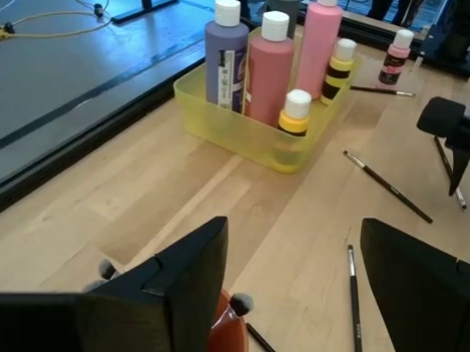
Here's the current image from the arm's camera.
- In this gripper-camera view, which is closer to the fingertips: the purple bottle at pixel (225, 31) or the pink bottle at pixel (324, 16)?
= purple bottle
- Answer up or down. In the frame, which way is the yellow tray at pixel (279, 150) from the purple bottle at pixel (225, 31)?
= down
